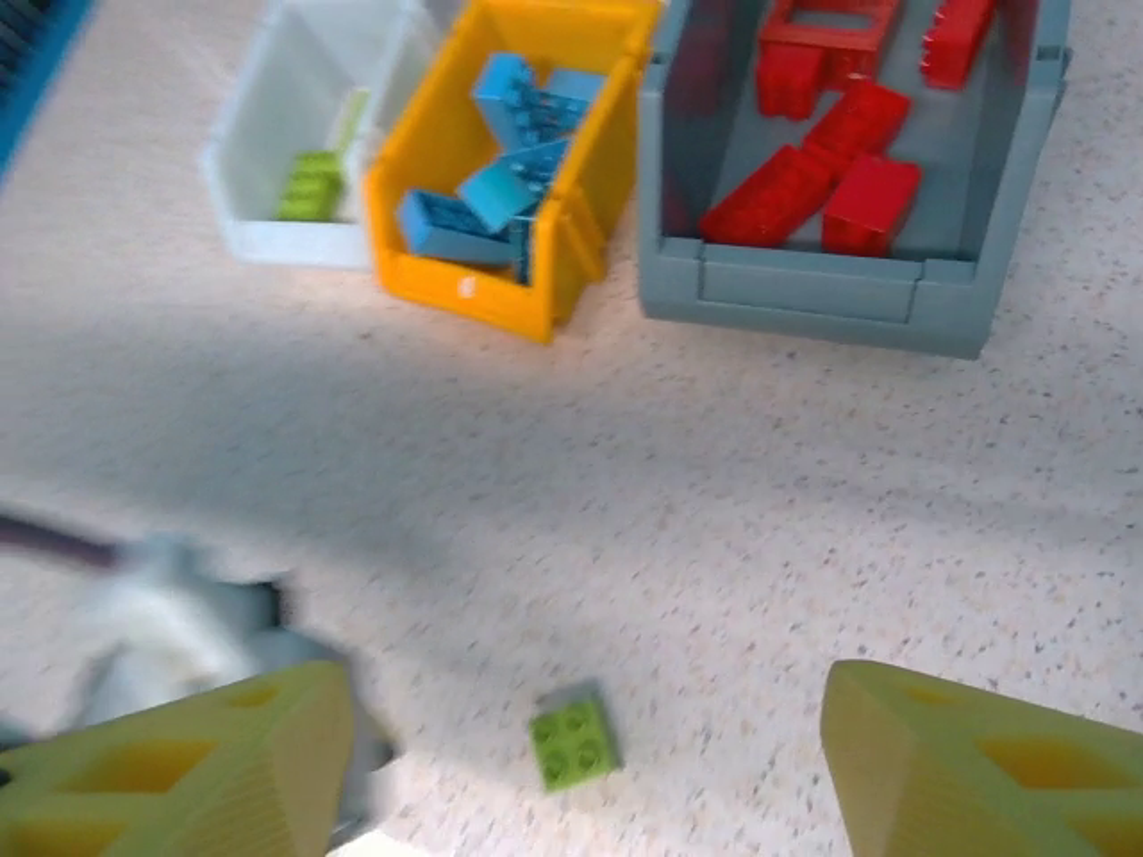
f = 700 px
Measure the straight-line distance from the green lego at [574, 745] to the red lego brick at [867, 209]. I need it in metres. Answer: ~0.281 m
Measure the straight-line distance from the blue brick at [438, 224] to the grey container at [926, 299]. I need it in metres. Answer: ~0.248 m
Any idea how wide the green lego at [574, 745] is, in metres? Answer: Just about 0.034 m.
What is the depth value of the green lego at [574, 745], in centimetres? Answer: 30.5 cm.
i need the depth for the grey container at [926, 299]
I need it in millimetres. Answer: I'd estimate 286 mm.
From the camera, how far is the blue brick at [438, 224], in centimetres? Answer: It's 38.4 cm away.
